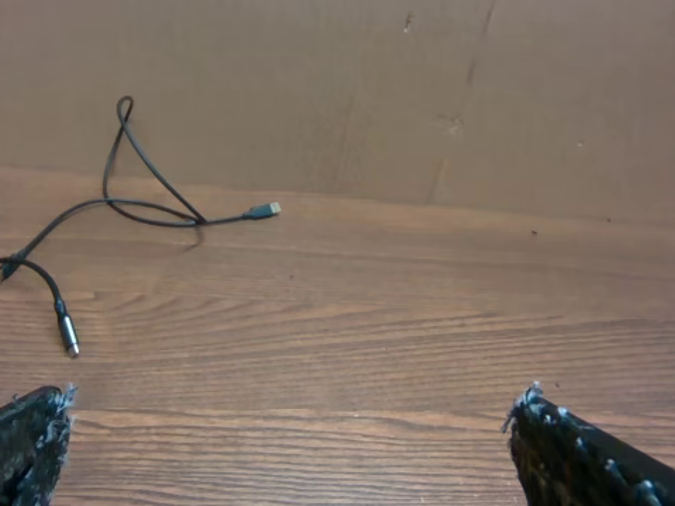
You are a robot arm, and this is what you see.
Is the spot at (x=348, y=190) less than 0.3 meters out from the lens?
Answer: no
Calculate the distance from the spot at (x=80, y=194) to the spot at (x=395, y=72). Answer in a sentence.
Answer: From the spot at (x=80, y=194) to the spot at (x=395, y=72) it is 0.405 meters.
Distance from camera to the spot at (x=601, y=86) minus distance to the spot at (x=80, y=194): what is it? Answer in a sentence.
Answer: With the spot at (x=80, y=194) set to zero depth, the spot at (x=601, y=86) sits at 0.129 meters.
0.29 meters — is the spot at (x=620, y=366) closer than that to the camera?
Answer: no
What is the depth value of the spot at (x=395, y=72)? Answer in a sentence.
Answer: In this image, the depth of the spot at (x=395, y=72) is roughly 0.570 meters.
